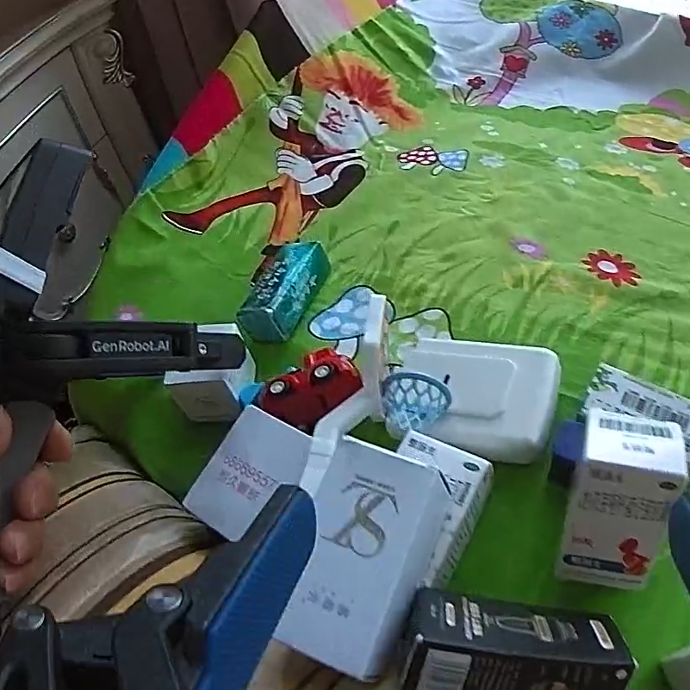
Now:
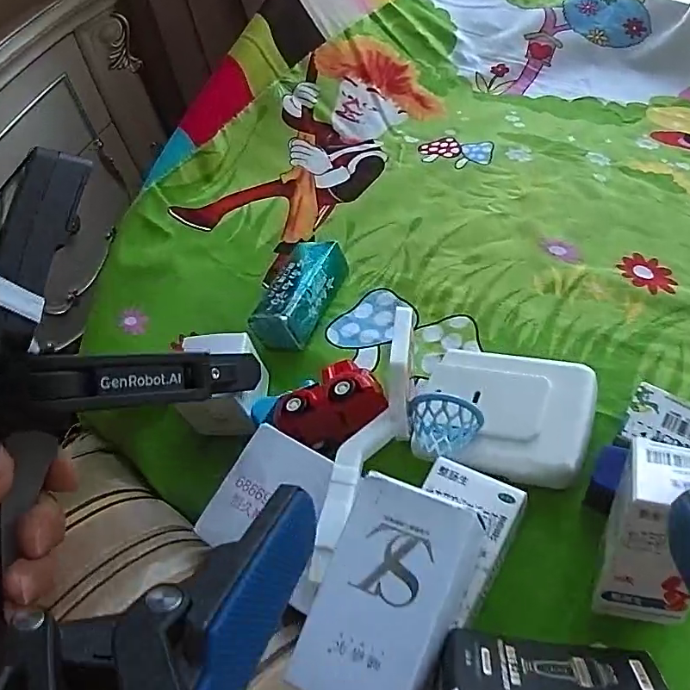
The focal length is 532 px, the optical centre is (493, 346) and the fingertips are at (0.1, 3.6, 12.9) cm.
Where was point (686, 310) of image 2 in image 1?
[649, 301]
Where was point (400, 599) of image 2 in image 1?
[369, 550]
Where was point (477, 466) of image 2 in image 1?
[445, 439]
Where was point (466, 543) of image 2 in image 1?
[429, 500]
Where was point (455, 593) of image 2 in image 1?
[420, 548]
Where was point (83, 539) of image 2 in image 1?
[77, 514]
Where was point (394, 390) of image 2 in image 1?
[368, 371]
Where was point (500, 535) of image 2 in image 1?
[465, 500]
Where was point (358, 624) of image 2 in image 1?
[330, 575]
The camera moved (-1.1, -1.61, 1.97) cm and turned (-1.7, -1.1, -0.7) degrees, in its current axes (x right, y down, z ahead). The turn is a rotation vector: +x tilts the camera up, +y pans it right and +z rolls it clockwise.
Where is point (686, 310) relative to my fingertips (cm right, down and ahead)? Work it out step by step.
In image 1: (649, 301)
Lens distortion: too large to triangulate
Depth by eye ≈ 31.3 cm
Right of the camera ≈ 12.0 cm
Down from the camera ≈ -2.2 cm
Offset = (right, down, depth) - fingertips = (12.0, -2.2, 31.3) - (0.1, 3.6, 12.9) = (11.9, -5.8, 18.4) cm
Between the fingers? no
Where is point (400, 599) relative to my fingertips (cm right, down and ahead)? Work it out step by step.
In image 1: (369, 550)
Lens distortion: too large to triangulate
Depth by eye ≈ 15.6 cm
Right of the camera ≈ -3.0 cm
Down from the camera ≈ 8.2 cm
Offset = (right, down, depth) - fingertips = (-3.0, 8.2, 15.6) - (0.1, 3.6, 12.9) = (-3.1, 4.6, 2.7) cm
Between the fingers? no
